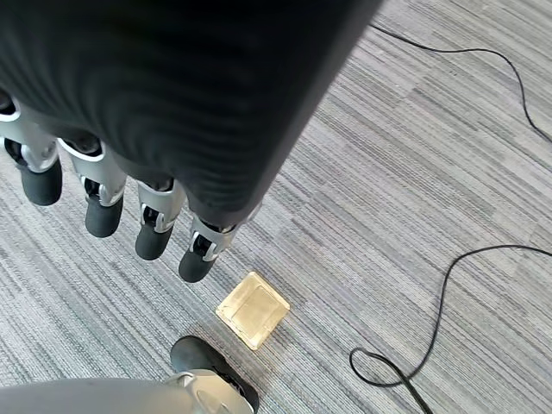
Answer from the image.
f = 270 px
**Question:** Find the depth of the surface at 234,181. Round it.
**Answer:** 6 centimetres

**Question:** Compare the depth of the surface at 26,353 and the surface at 39,128. Which is farther?
**Answer:** the surface at 26,353

**Question:** At what distance from the camera does the surface at 107,338 appear? Round it.
**Answer:** 52 centimetres

**Question:** Distance of the surface at 45,297 relative to the surface at 107,338? Round it.
**Answer:** 15 centimetres

